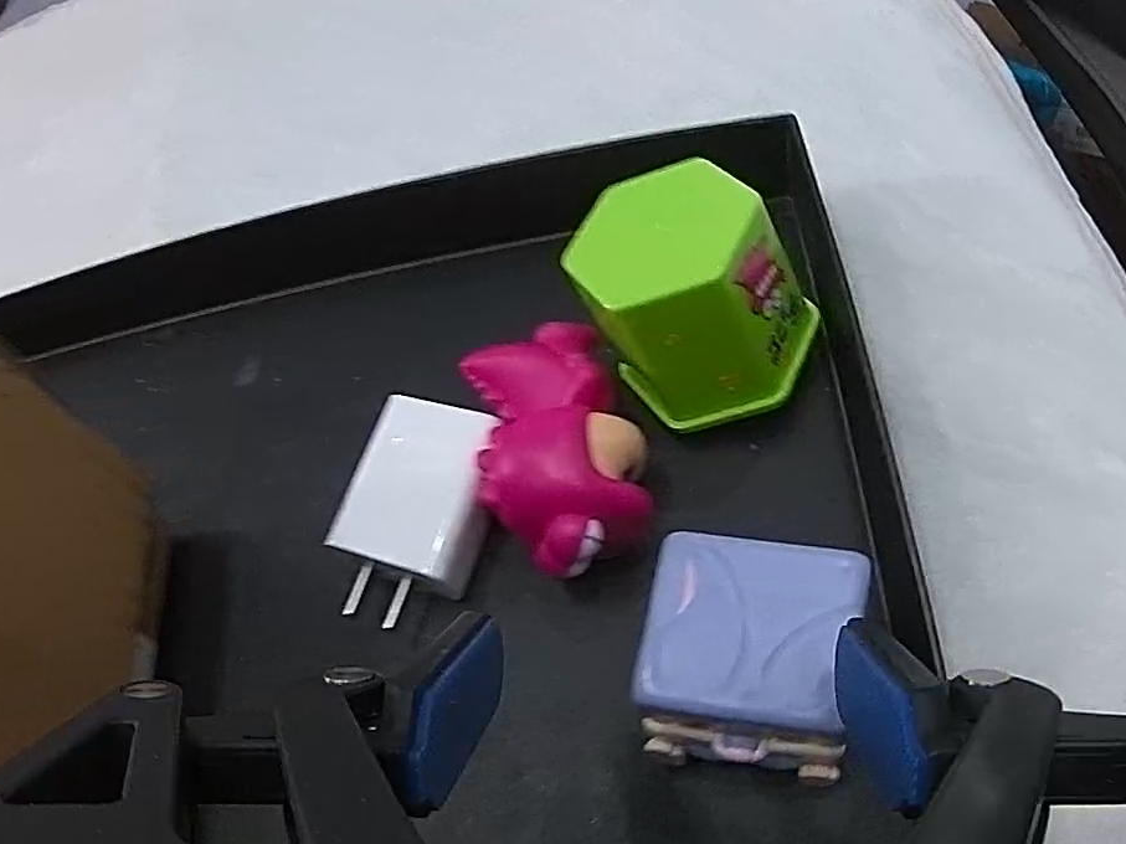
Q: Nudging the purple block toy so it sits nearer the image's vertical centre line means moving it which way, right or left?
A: Left
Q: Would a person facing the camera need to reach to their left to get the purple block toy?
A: Yes
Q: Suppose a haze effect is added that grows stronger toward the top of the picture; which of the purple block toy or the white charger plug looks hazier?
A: The white charger plug
